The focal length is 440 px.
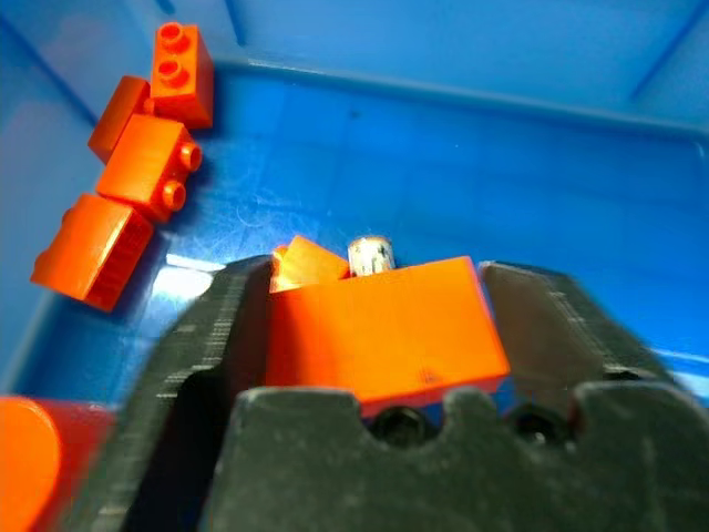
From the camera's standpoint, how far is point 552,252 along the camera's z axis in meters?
0.141

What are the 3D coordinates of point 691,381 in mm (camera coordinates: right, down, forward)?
(98, 33, 124)

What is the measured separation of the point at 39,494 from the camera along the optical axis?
0.079 meters

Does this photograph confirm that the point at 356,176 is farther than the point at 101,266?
Yes

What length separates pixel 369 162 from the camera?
155 millimetres

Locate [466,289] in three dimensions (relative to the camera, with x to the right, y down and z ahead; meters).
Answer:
(0.027, 0.006, 0.099)

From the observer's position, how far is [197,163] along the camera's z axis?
14.8 cm

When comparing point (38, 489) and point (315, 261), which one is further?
point (315, 261)

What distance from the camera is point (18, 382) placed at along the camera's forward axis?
0.402ft

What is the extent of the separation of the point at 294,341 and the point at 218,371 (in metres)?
0.034

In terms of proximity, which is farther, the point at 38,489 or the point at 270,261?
the point at 270,261

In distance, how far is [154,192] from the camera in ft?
0.437

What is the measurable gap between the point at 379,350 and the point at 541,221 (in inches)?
3.29

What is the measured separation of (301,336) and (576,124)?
5.06 inches

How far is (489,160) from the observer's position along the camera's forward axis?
0.155 m

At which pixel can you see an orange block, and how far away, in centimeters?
(382, 328), 9.7 centimeters

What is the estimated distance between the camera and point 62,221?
0.422 feet
